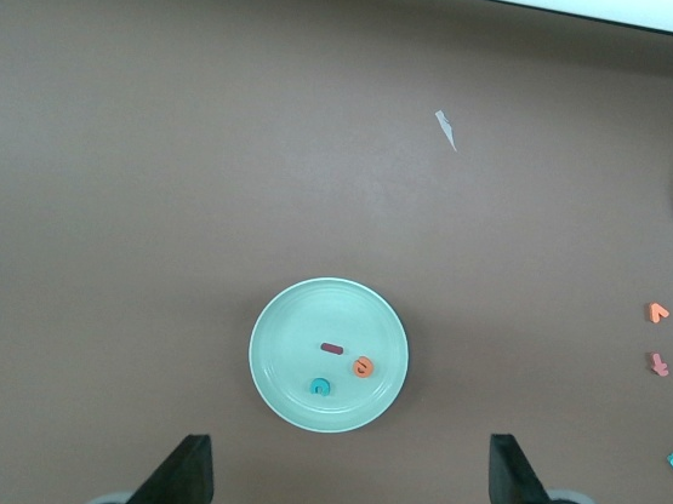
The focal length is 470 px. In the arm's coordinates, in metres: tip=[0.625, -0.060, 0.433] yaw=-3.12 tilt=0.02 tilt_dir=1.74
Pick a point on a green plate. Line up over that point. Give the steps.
Green plate: pixel (334, 310)
Where the gripper would land: (373, 278)
Offset right in the picture ≈ -0.051 m
Offset up in the picture ≈ -0.039 m
Picture right, in the arm's axes = (cos(yaw), sin(yaw)) = (cos(-3.12), sin(-3.12)) = (-1.000, -0.022)
Picture up, in the arm's axes = (-sin(yaw), cos(yaw)) = (0.022, -1.000)
Move = offset right × picture right + offset up × picture up = -0.051 × (-1.000, -0.022) + (-0.039) × (0.022, -1.000) = (0.050, 0.040) m
Target = tip + move = (0.625, -0.060) + (0.050, 0.040) = (0.675, -0.020) m
Length of the move = √(0.050² + 0.040²) = 0.064 m
Lined up already (within 0.02 m)? 0.064 ≥ 0.02, so no
